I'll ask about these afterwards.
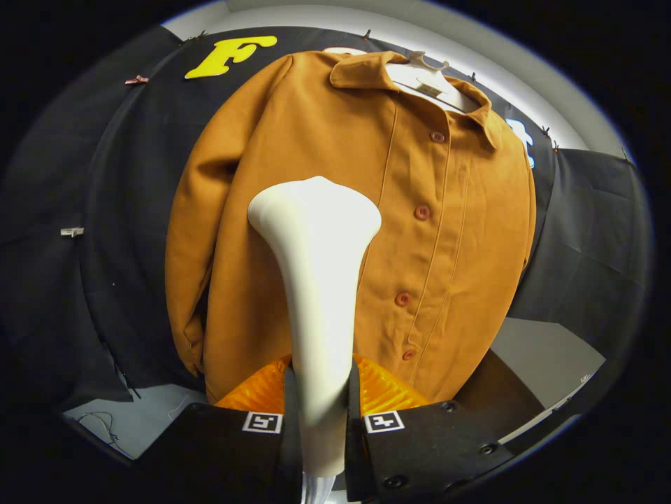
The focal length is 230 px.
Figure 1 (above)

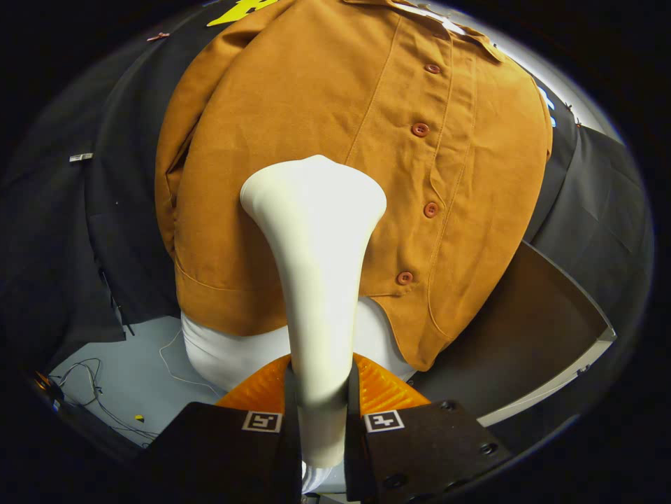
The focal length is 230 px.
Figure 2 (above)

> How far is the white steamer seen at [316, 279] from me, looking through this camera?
4.4in
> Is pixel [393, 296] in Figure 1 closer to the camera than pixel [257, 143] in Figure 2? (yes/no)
no
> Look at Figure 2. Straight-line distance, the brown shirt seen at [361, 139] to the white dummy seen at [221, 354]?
11.8in
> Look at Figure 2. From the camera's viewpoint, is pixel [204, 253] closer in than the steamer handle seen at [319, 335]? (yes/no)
no
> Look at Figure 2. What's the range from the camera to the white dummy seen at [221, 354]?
8.8in
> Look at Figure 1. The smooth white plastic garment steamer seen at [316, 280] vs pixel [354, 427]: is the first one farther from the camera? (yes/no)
yes
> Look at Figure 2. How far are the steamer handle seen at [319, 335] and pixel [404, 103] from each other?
8.6in
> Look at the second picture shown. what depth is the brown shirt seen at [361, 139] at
6.8in
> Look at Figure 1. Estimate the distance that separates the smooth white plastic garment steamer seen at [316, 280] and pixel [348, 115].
7.8in
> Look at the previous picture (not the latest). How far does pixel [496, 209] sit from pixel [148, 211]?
31.8in
